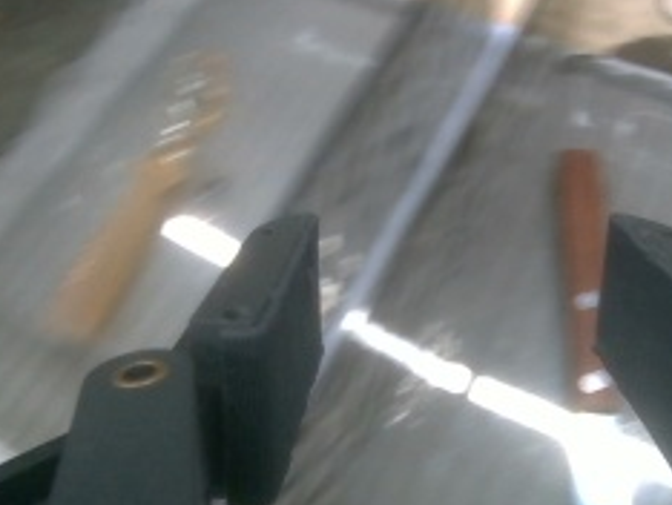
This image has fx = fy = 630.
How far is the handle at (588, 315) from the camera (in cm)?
22.8
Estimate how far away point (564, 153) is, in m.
0.240
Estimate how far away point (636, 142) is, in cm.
25.2
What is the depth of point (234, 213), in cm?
25.5
